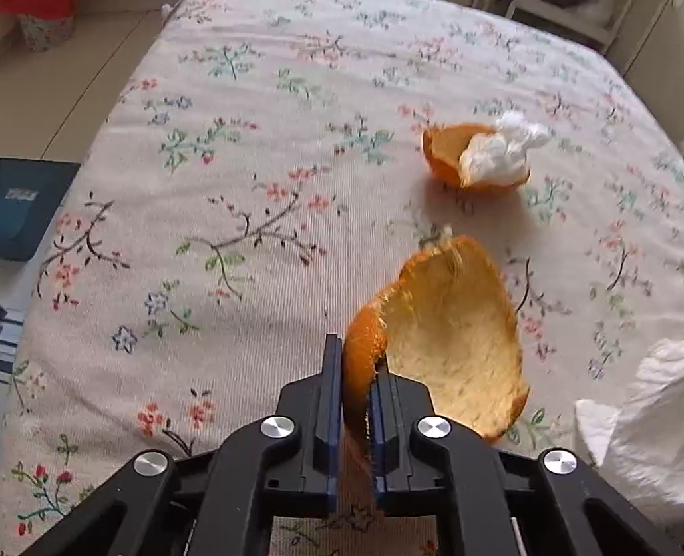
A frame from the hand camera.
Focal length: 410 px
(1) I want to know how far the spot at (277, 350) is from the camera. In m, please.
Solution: ~0.143 m
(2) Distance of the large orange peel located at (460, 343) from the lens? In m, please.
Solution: ~0.135 m
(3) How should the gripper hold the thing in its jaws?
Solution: Gently, so it doesn't tear.
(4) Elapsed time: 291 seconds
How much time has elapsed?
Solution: 291 seconds
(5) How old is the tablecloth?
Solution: Can't tell from the photo.
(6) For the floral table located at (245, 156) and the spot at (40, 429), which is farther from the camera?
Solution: the floral table located at (245, 156)
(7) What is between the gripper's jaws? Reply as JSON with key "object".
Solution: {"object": "orange peel"}
